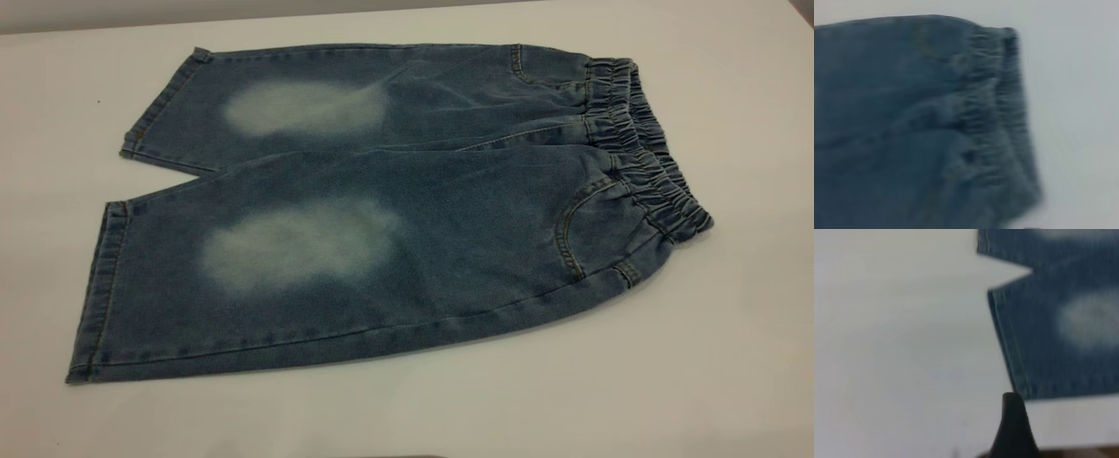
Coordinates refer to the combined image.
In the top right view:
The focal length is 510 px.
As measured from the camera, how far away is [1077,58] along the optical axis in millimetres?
584

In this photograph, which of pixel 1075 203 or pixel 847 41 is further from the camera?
pixel 847 41

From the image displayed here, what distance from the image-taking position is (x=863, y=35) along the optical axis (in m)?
0.678

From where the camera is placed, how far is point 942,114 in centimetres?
55.4

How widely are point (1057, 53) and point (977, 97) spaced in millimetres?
116

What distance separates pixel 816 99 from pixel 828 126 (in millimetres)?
46

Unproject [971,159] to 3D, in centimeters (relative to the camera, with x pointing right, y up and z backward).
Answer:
(0.6, -4.6, -51.8)

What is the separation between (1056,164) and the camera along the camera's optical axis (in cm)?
51.9

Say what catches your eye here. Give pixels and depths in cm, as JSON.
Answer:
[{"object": "waistband", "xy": [1000, 113], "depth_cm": 55.0}]

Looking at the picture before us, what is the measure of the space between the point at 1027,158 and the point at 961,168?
69mm

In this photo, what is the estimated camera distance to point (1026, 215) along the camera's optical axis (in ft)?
1.629

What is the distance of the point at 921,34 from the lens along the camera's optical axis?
64.3cm

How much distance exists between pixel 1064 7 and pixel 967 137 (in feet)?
0.723

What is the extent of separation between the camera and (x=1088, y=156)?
0.514 m

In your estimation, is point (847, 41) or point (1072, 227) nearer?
point (1072, 227)

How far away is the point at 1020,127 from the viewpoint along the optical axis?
1.775ft

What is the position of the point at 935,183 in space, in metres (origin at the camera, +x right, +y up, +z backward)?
(-0.031, -0.069, -0.515)
